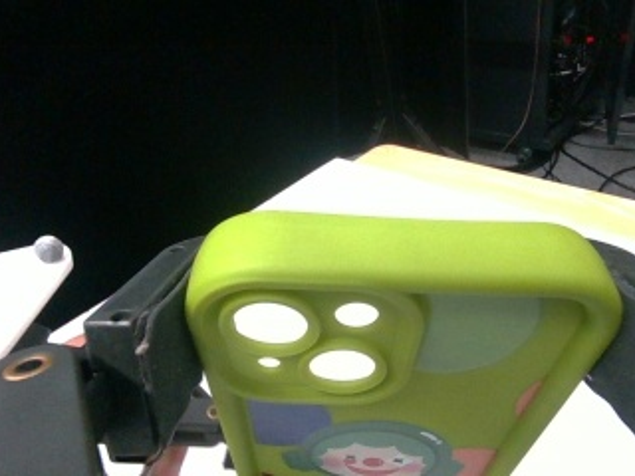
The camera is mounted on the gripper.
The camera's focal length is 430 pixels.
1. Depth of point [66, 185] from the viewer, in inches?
About 36.3 inches from the camera.
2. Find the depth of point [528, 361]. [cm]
Close to 7.8 centimeters.
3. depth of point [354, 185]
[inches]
It's roughly 22.0 inches from the lens.
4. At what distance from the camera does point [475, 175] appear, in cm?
It's roughly 54.5 centimeters from the lens.
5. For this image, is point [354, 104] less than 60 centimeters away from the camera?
No
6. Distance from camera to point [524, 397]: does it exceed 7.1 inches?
No
